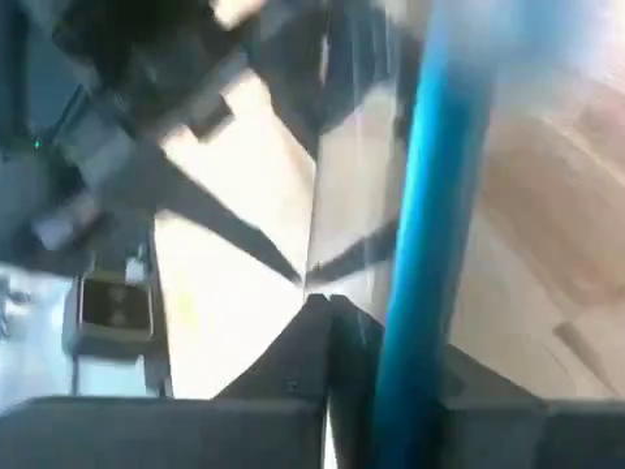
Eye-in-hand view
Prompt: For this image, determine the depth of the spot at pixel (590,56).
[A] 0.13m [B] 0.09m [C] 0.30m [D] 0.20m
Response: [A]

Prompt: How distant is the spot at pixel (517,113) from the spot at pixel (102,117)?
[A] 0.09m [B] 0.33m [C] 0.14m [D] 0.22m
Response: [C]

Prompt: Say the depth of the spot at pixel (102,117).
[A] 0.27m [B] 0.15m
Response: [B]

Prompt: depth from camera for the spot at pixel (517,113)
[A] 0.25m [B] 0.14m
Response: [B]

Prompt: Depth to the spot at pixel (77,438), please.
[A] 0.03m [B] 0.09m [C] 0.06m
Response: [A]

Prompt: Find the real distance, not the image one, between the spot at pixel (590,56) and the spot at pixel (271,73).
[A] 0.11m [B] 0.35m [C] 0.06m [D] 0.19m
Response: [A]

